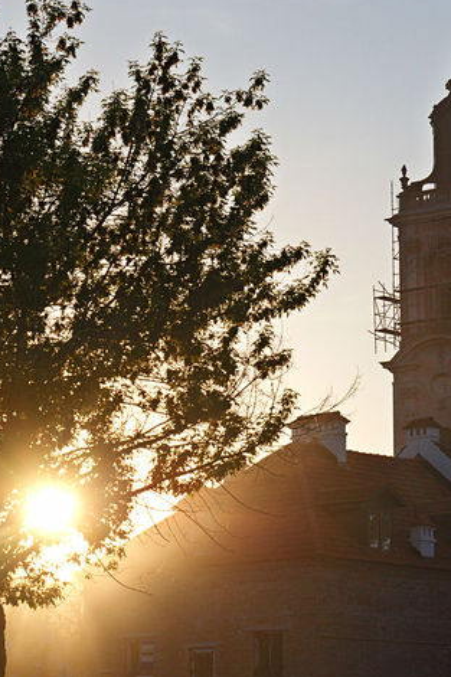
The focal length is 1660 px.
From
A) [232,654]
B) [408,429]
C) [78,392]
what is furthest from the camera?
[408,429]

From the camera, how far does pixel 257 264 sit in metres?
23.4

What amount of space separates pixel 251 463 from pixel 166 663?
2925 cm

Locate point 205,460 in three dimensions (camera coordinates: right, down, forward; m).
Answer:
(-0.29, 1.73, 23.59)

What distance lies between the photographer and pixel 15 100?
22.4m

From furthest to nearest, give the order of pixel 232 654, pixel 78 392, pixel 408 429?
pixel 408 429 → pixel 232 654 → pixel 78 392

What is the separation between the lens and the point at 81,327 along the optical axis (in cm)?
2156

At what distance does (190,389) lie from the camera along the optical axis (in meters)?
22.7

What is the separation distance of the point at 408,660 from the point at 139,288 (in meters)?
30.4

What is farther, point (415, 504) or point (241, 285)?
point (415, 504)

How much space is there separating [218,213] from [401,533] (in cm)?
2993

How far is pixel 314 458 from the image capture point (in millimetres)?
54132

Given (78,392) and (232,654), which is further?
(232,654)

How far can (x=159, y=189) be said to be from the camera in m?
22.9

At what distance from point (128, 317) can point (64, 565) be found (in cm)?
489

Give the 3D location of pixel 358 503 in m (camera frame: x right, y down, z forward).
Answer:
(4.04, 5.02, 50.19)

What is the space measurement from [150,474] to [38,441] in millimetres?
2453

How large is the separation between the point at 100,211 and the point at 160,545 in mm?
33051

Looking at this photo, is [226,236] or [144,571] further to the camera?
[144,571]

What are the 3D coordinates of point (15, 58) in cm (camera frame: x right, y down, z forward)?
(-278, -370, 2240)

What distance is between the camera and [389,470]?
2250 inches

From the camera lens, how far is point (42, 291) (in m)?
21.1

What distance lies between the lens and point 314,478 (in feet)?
171
